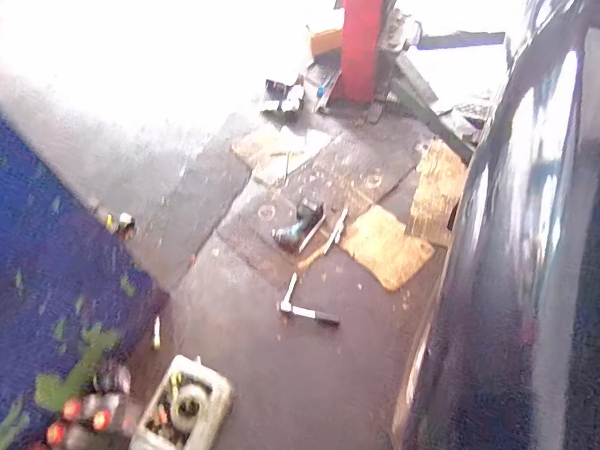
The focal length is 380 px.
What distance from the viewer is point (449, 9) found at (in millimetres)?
2101

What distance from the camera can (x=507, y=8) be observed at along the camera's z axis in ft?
6.641

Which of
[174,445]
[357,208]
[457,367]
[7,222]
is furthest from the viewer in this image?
[357,208]

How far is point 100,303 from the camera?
1.280m

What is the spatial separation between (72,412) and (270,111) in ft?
5.812

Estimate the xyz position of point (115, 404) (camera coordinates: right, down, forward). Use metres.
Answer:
(-0.593, 0.579, 1.217)

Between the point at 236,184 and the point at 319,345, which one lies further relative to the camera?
the point at 236,184

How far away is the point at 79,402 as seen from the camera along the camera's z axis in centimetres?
124.4

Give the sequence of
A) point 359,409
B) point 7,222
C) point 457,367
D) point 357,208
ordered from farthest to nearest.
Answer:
1. point 357,208
2. point 359,409
3. point 7,222
4. point 457,367

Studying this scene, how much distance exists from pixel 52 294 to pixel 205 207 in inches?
34.98

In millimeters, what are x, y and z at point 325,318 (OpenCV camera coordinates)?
(105, 383, 1549)

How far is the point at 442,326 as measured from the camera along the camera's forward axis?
635mm

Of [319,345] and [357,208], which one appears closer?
[319,345]

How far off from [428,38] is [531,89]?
5.100 feet

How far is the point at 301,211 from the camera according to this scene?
178.3 centimetres

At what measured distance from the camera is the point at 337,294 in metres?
1.605

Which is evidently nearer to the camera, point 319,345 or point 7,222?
point 7,222

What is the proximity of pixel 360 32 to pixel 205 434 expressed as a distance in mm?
2074

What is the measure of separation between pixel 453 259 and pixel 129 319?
1188 mm

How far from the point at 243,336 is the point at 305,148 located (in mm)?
1101

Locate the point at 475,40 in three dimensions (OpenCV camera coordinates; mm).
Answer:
(962, -1009, 2087)

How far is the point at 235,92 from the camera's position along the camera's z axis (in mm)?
2516

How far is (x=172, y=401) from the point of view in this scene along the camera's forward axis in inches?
50.29
